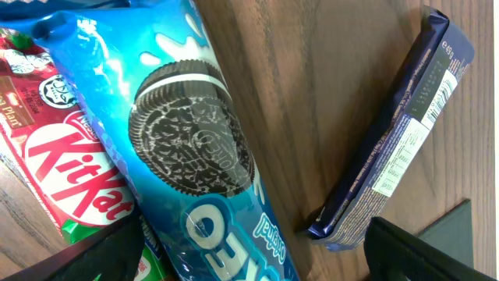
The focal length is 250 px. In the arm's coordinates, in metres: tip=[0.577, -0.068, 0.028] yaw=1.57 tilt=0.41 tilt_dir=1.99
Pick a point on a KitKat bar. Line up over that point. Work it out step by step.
KitKat bar: pixel (65, 167)
Where the gripper would land: (249, 230)
Error right in the image ≈ -0.057 m
Error up in the image ≈ 0.028 m
Image right, in the arm's axes = (cos(yaw), sin(yaw)) = (cos(1.57), sin(1.57)) = (0.001, 1.000)
Image up, in the arm's axes = (-sin(yaw), cos(yaw)) = (-1.000, 0.001)
Move = error right × image right + error up × image up = -0.057 × (0.001, 1.000) + 0.028 × (-1.000, 0.001) = (-0.028, -0.057) m
New position = tip + move = (0.577, -0.068) + (-0.028, -0.057) = (0.549, -0.125) m
Distance to move = √((-0.028)² + (-0.057)²) = 0.064 m
Lined up to begin with (within 0.02 m)? 0.064 ≥ 0.02, so no
